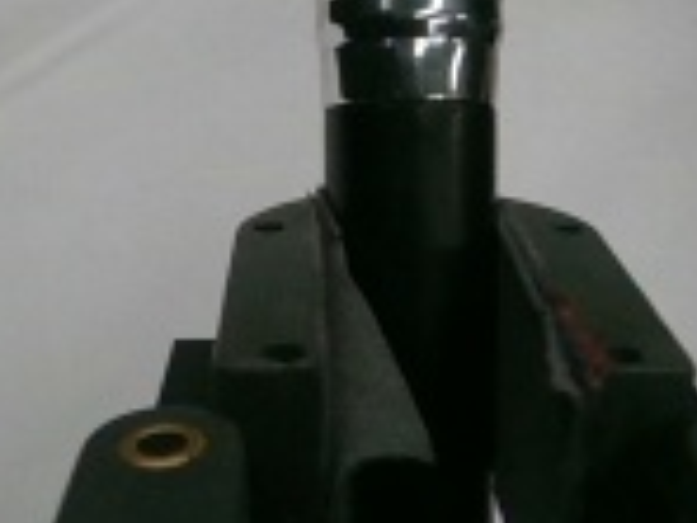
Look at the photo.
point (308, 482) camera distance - 0.069 m
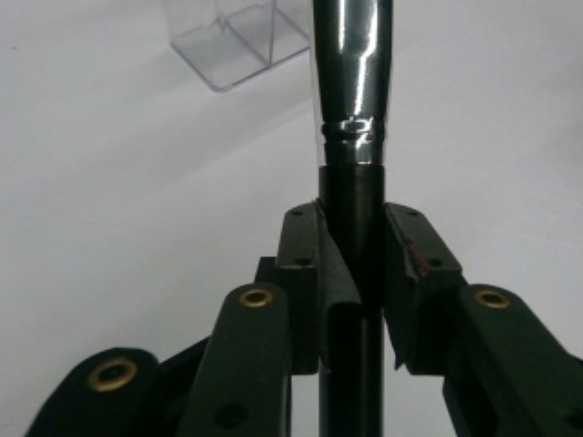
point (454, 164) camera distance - 0.252 m
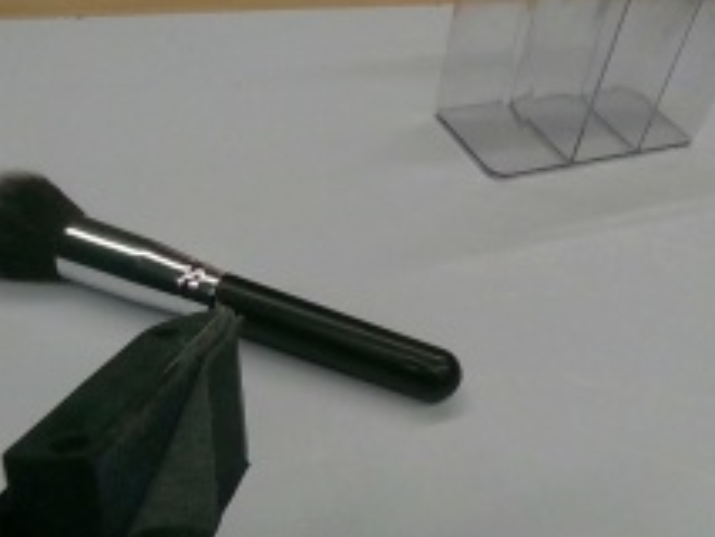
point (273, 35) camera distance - 0.396 m
